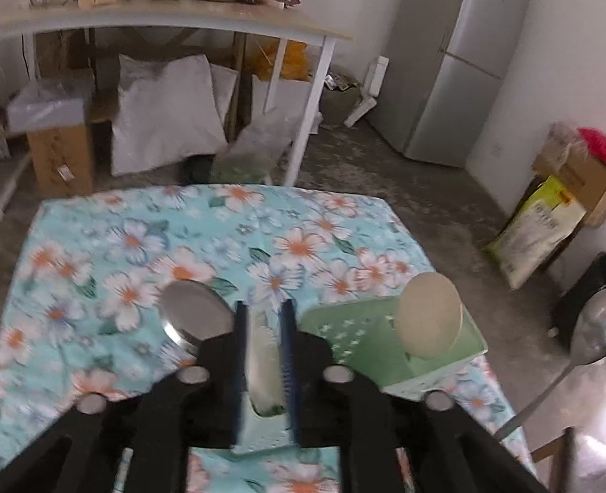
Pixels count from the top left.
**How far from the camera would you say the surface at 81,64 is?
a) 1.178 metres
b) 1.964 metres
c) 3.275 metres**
a) 1.178 metres

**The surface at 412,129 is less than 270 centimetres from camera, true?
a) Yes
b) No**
a) Yes

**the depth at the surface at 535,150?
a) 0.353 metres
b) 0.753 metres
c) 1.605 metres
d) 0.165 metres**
c) 1.605 metres

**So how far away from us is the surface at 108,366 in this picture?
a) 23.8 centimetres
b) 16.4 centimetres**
a) 23.8 centimetres

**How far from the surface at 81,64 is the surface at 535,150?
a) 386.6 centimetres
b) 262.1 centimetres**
b) 262.1 centimetres

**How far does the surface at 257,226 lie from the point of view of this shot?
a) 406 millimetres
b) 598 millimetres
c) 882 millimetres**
a) 406 millimetres

